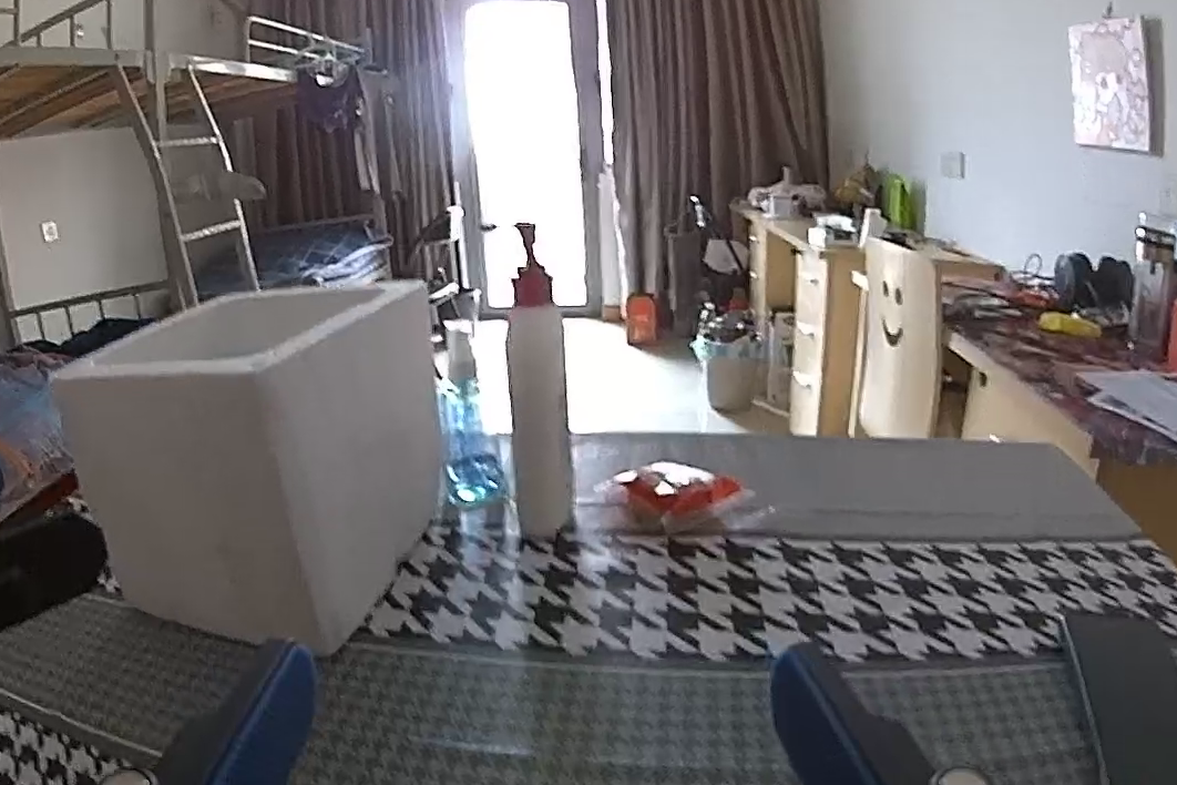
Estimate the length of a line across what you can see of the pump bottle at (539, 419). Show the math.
Physical size ~ 19.6 cm
Opposite edges: (528, 222), (547, 538)
Size in pixels = sqrt((547 - 528)**2 + (538 - 222)**2) = 317 px
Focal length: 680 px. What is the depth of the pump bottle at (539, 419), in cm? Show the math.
Depth = focal length * physical size / size in pixels = 680 * 19.6 / 317 = 42.0 cm
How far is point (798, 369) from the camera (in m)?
2.056
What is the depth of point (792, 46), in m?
2.999
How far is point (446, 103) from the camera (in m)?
3.397
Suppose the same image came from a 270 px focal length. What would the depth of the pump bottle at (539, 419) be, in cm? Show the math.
Depth = focal length * physical size / size in pixels = 270 * 19.6 / 317 = 16.7 cm
